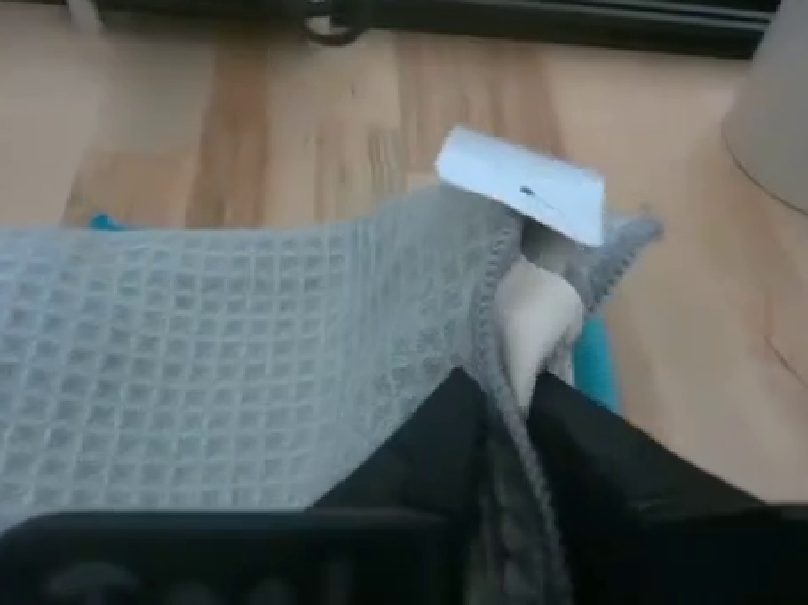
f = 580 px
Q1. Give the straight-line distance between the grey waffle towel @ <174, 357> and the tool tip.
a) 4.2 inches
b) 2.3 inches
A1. a

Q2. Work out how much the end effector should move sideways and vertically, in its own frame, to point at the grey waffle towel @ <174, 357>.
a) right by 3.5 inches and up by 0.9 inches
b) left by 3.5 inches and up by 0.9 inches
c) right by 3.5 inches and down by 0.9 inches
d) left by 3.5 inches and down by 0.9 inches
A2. d

